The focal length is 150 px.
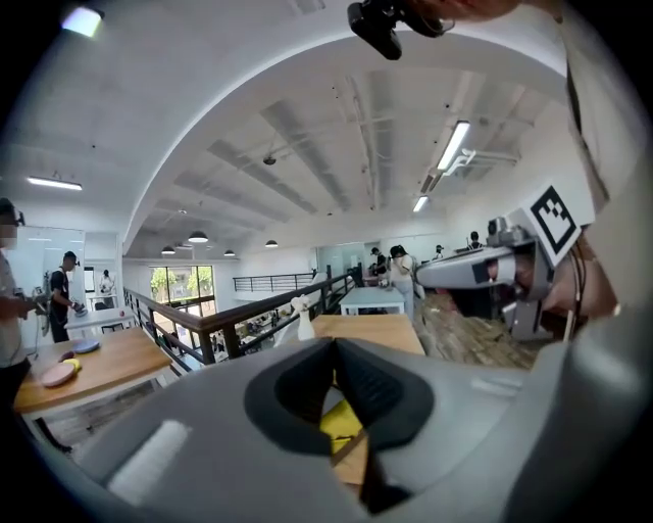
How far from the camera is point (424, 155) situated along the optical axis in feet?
8.927

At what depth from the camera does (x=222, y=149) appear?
2.394 m

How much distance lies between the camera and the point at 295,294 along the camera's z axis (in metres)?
1.391

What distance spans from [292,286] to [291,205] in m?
3.478

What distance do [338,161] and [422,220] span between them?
4122 millimetres

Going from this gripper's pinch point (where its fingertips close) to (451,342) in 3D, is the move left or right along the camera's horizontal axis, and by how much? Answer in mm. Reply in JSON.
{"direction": "right", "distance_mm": 1738}

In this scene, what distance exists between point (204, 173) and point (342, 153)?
11.091 ft

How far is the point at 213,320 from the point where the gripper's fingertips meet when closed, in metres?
0.796

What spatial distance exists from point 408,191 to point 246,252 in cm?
763.3

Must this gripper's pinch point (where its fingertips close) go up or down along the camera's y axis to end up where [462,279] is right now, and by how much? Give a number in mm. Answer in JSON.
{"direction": "up", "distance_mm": 34}

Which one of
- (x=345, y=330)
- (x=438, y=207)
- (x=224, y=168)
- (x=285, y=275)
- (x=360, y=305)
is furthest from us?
(x=285, y=275)

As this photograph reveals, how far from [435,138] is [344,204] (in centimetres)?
398.4

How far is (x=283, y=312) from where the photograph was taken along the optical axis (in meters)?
9.445

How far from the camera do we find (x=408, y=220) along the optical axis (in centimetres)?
558.0

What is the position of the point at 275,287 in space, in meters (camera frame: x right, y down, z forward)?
(-2.499, 1.270, 6.959)

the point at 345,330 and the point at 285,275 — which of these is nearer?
the point at 345,330

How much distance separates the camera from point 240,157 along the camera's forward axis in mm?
2790

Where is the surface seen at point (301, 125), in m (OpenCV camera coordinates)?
(-0.483, -2.368, 2.155)

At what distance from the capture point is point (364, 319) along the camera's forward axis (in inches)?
48.23

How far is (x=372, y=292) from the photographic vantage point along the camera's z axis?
240.8 cm

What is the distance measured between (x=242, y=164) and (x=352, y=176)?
287.1cm

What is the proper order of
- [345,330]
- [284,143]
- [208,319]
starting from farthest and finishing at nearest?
[284,143]
[345,330]
[208,319]

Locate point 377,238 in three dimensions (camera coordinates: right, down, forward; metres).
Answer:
(1.895, -0.876, 5.917)

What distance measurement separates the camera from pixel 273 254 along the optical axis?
22.898ft

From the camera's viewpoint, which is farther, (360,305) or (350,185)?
(350,185)

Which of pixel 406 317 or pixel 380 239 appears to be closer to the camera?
pixel 406 317

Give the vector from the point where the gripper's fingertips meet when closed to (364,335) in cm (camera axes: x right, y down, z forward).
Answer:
(22.2, 43.2, 81.5)
